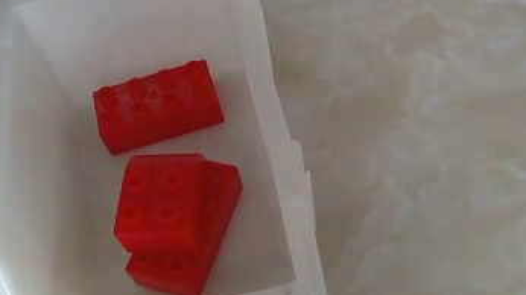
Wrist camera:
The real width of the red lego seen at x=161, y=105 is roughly 3.4 centimetres.
